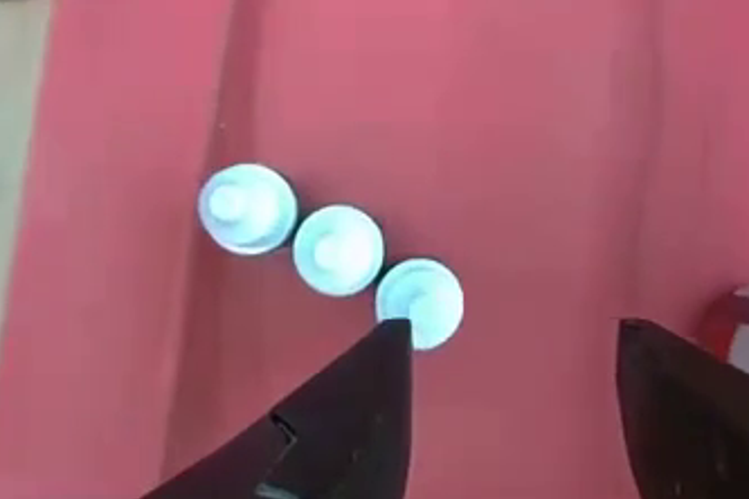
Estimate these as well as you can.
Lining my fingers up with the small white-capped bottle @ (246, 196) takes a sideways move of 0.05 m to the left.
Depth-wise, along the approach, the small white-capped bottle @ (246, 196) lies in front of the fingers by 0.03 m.
